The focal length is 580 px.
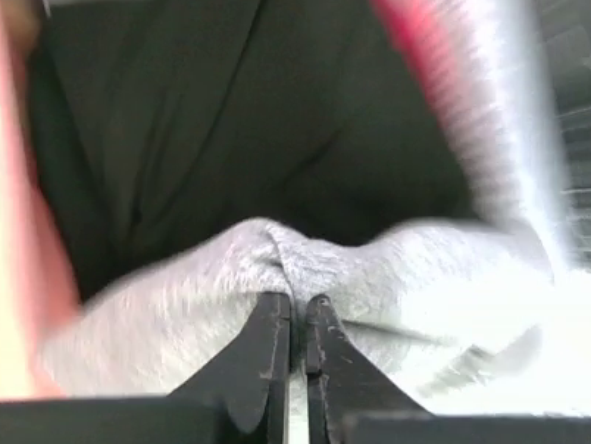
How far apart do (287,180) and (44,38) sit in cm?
17.9

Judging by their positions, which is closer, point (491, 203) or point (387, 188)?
point (491, 203)

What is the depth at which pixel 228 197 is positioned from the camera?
344 mm

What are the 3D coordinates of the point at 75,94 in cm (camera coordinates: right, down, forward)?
(-13.0, -7.5, 34.1)

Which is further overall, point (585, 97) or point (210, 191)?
point (585, 97)

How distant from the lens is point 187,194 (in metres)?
0.340

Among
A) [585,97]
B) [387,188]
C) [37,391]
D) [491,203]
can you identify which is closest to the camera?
[37,391]

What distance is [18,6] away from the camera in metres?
0.369

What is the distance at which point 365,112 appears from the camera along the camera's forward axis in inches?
13.93

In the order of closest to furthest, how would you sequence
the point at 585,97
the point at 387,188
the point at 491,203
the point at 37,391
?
the point at 37,391 → the point at 491,203 → the point at 387,188 → the point at 585,97

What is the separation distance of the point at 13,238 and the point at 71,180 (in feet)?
0.216

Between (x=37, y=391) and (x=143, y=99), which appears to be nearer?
(x=37, y=391)

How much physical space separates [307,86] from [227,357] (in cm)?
27.9

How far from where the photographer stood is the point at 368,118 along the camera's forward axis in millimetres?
354

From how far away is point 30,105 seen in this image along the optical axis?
34.4 centimetres

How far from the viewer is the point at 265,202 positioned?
0.348m

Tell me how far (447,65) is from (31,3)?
274 millimetres

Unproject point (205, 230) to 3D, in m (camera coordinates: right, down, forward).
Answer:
(-0.054, 0.005, 0.343)

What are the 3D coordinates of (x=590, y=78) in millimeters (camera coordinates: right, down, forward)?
(211, -103, 403)

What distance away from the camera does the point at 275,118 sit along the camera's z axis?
0.349m

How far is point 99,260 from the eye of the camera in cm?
34.4

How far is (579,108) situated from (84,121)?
1.098 feet

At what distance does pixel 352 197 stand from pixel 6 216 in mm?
191
